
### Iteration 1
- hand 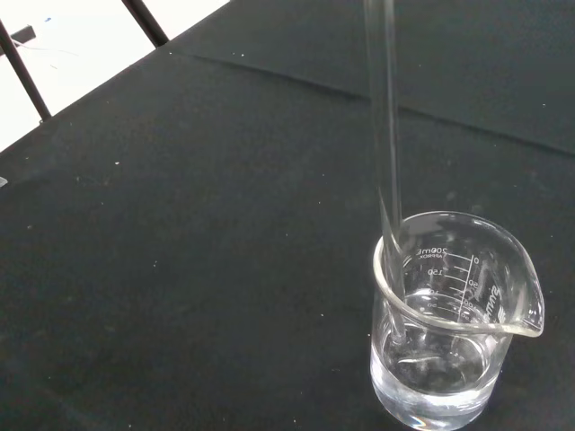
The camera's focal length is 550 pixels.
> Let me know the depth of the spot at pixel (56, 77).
approx. 80.5 inches
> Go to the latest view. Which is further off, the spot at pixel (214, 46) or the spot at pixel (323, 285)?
the spot at pixel (214, 46)
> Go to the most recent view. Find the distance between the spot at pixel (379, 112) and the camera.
approx. 19.8 inches

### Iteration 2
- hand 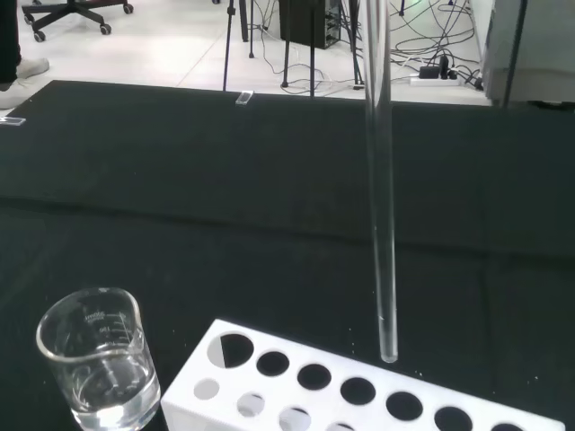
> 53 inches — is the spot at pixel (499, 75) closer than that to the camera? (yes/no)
no
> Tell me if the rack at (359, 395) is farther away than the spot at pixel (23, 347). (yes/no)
no
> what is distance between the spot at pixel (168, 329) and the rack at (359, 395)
approx. 8.5 inches

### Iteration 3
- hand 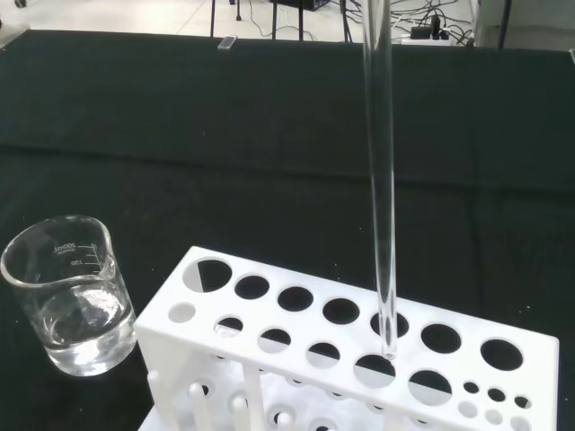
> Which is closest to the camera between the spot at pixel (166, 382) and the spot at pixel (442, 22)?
the spot at pixel (166, 382)
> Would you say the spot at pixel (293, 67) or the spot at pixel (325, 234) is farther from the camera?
the spot at pixel (293, 67)
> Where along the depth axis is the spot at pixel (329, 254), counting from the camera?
approx. 19.1 inches
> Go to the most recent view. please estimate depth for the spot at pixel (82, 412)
approx. 14.8 inches

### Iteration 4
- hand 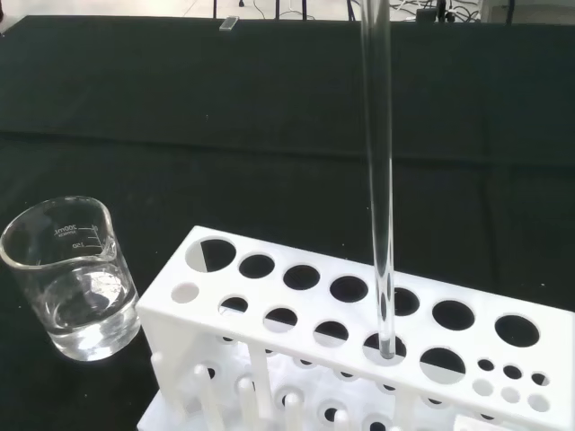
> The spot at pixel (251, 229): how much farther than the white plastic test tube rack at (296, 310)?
approx. 7.3 inches
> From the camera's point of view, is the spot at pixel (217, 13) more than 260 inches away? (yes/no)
no
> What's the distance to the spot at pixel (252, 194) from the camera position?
approx. 20.6 inches
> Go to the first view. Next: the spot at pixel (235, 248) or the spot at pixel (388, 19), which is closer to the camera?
the spot at pixel (235, 248)

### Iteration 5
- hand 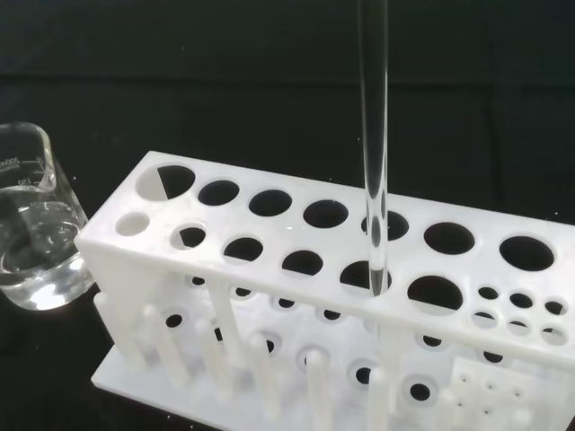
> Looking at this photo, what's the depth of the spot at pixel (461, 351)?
approx. 11.6 inches
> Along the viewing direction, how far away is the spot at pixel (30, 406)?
approx. 11.8 inches
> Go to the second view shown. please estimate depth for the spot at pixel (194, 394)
approx. 13.5 inches
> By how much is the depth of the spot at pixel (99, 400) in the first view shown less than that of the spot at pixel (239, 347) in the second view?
2.7 inches
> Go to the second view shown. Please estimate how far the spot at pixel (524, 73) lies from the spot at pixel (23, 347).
approx. 83.2 inches
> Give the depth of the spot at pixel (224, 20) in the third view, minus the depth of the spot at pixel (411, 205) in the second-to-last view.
91.3 inches
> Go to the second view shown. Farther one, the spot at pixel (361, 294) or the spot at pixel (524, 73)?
the spot at pixel (524, 73)
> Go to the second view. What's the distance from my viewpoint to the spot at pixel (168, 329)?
approx. 19.7 inches
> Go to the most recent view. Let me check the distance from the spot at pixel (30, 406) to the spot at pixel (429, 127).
approx. 13.4 inches
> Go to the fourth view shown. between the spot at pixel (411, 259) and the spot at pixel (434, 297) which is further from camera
the spot at pixel (411, 259)
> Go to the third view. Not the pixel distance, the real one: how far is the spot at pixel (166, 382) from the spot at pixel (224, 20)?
approx. 106.8 inches
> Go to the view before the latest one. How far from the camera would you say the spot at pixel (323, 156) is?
approx. 22.1 inches
